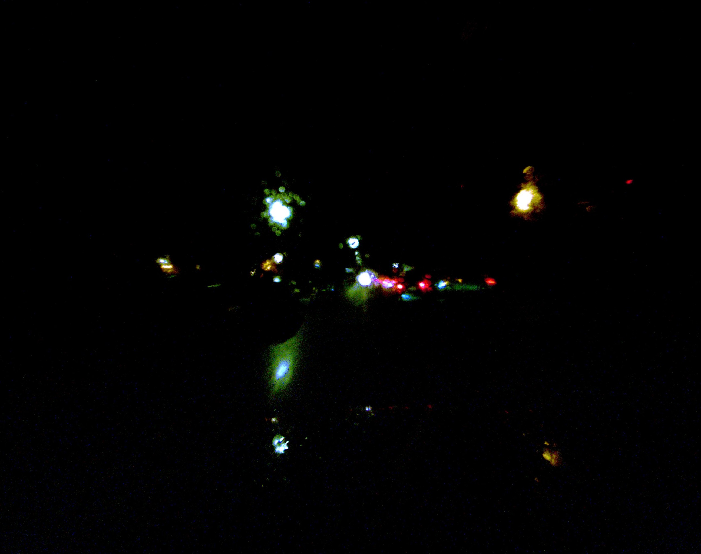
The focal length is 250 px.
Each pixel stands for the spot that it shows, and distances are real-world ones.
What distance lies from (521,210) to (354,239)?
33.7 meters

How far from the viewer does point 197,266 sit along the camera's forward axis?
59.0 meters

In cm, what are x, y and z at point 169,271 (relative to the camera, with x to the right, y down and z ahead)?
(-4367, -198, 5896)

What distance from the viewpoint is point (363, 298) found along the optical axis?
18607mm

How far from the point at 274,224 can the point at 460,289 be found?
4795 centimetres

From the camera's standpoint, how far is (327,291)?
2434 centimetres

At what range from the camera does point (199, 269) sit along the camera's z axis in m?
58.9

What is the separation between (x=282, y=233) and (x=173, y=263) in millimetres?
27517

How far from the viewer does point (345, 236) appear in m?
56.6

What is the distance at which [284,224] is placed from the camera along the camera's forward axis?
2323 inches

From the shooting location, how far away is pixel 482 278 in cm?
2190

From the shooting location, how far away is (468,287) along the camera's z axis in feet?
72.3

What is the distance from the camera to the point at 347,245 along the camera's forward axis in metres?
54.8

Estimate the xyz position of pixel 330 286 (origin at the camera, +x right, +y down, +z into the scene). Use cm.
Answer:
(-211, 69, 2439)

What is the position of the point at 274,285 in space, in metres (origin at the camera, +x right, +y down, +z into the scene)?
(-2.94, 0.21, 9.32)

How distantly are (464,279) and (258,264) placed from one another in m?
47.2
